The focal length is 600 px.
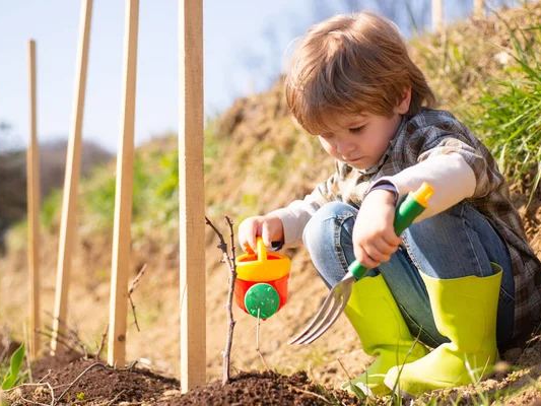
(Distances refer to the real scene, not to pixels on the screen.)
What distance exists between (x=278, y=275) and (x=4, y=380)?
3.60 feet

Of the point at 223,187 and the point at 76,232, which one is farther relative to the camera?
the point at 76,232

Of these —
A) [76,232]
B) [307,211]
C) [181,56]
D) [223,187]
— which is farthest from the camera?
[76,232]

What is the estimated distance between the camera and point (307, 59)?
166 centimetres

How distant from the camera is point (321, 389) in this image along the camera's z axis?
1453 millimetres

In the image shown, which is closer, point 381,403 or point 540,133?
point 381,403

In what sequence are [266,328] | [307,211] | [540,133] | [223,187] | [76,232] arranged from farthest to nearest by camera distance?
1. [76,232]
2. [223,187]
3. [266,328]
4. [540,133]
5. [307,211]

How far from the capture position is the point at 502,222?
66.0 inches

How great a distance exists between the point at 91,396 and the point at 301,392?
2.19ft

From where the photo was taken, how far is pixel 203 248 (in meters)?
1.52

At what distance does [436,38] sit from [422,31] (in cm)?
23

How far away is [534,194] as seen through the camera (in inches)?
92.6

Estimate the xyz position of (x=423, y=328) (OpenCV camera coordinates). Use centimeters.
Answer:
(45, 37, 180)

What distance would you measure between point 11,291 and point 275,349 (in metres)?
6.94

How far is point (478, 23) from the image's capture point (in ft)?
10.9

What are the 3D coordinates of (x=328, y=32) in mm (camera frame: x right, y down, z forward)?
(162, -476, 1692)

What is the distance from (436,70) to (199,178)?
2.19 meters

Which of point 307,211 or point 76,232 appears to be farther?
point 76,232

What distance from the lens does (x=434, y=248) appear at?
5.05 ft

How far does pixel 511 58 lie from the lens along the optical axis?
2.86 metres

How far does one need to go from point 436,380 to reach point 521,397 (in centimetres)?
24

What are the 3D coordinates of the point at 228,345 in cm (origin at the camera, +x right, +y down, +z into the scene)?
(-10, 34, 144)

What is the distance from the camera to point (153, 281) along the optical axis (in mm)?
5220
